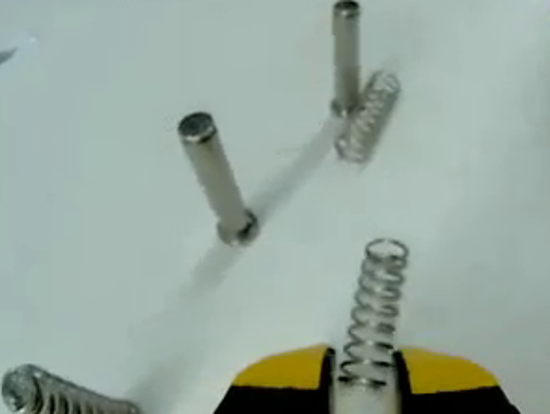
Prompt: Can you tell how far the spot at x=140, y=250 is from the camera? Answer in centimeters.
Response: 16.0 centimetres.

Prompt: How much deeper does the spot at x=153, y=215 sit in the image than the spot at x=537, y=334? Answer in centimeters.
Response: 5.9 centimetres.

Prompt: Can you tell me whether the spot at x=411, y=282 or the spot at x=96, y=82 is closer to the camera?
Response: The spot at x=411, y=282.

